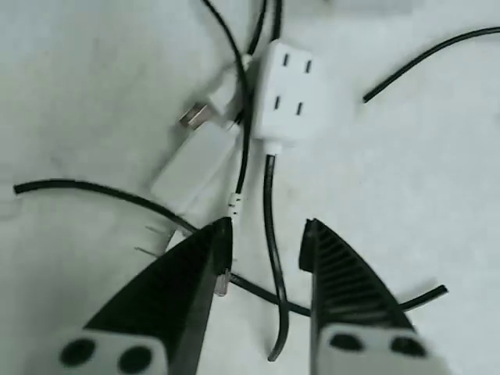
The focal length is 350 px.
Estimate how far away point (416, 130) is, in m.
0.195
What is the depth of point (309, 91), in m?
0.176
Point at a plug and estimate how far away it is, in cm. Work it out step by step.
Pixel: (291, 115)
Opposite edges: (290, 46), (290, 145)
Apparent size = 145 − 46 = 99 px
Physical size ≈ 4.8 cm
Distance = focal length × physical size ÷ apparent size = 350 × 4.8 ÷ 99 = 17.0 cm
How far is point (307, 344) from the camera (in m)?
0.201
